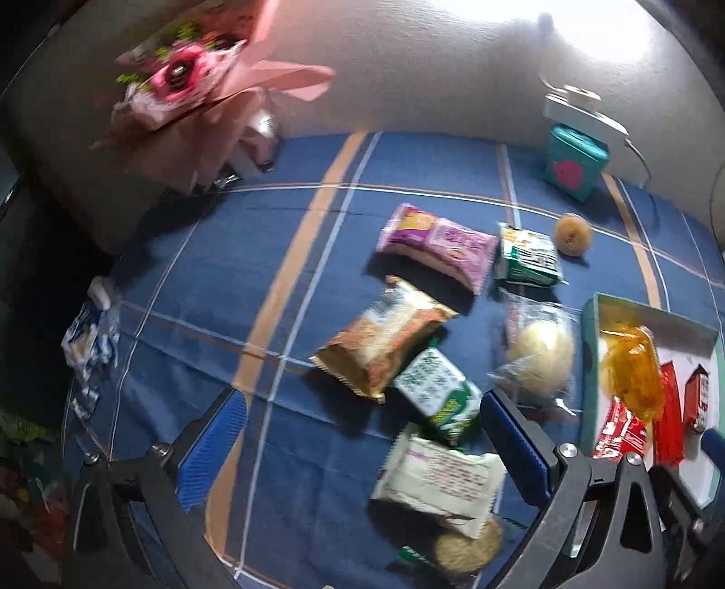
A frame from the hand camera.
Operator: Range to the spot at (357, 331)? I need it in millimeters. Roughly is fine. Tell me briefly.
Robot: Around 208 mm.
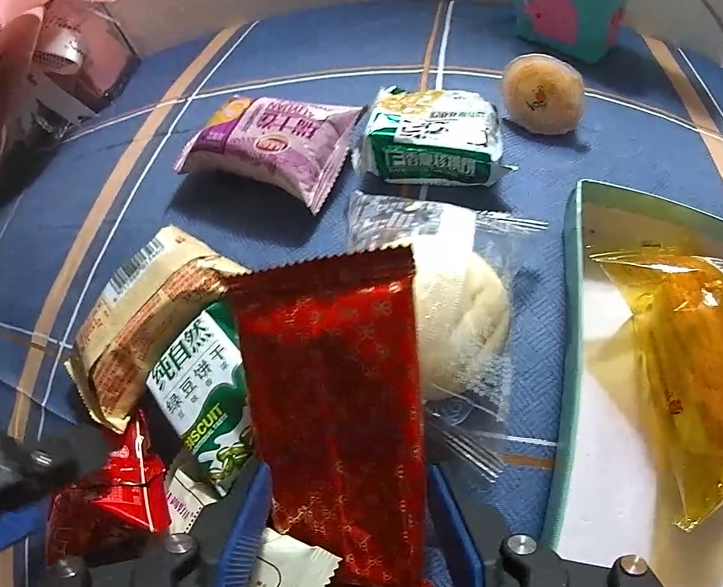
Operator: Range to the spot at (375, 254)? I need it in millimeters. Roughly is fine. Tell me briefly.
Robot: Around 101 mm.
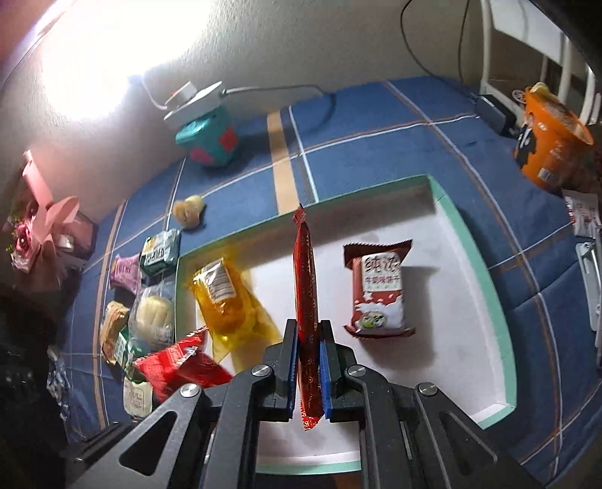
Operator: Range to the spot at (396, 211)? I need it in millimeters. Roughly is fine. Tell me briefly.
Robot: Around 215 mm.
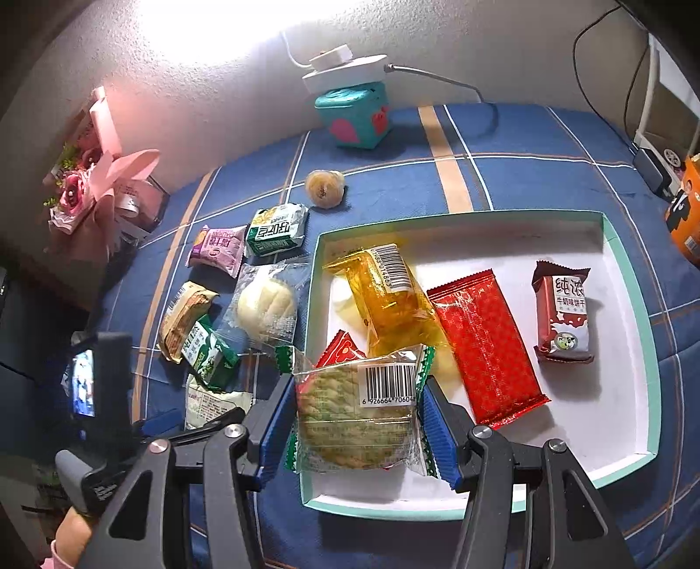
Operator: Range to the spot at (169, 285)? I need it in millimeters. Roughly is fine. Tell me briefly.
Robot: Around 346 mm.
